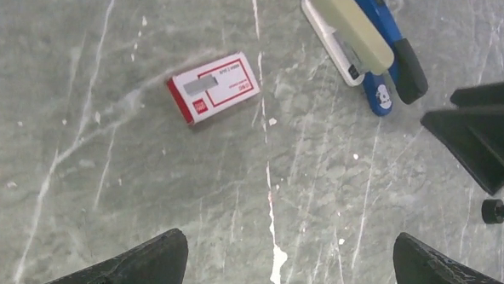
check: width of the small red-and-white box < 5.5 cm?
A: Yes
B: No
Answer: A
